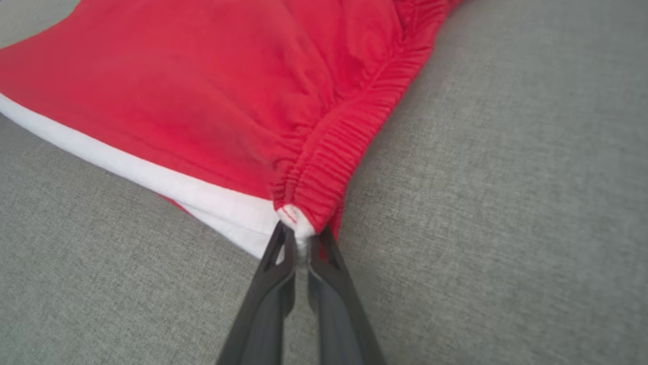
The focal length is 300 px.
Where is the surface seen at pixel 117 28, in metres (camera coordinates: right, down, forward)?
(-0.137, -0.102, 0.179)

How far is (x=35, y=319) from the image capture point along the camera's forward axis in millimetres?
122

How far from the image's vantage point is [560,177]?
114 mm

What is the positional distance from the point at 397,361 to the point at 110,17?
259 millimetres

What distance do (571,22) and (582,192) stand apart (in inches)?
3.83

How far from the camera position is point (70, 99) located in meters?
0.150

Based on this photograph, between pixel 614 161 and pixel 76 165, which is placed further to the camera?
pixel 76 165

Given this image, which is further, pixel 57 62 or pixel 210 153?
pixel 57 62

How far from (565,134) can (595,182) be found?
22 millimetres

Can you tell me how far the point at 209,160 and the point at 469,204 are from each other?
0.105 meters

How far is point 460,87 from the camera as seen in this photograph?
5.45 inches

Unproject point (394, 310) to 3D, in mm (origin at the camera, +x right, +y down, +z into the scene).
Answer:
(23, 42, 102)

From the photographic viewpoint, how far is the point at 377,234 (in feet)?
0.371

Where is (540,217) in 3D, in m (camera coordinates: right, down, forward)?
(0.074, 0.012, 0.108)

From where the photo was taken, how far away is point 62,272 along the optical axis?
5.03 inches

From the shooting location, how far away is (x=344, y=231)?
115 mm

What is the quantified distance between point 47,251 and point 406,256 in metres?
0.169

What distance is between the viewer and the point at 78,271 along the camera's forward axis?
0.127 m

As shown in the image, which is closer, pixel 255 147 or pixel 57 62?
pixel 255 147

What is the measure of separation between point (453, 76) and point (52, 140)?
0.203 meters

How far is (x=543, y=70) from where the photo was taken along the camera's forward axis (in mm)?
139
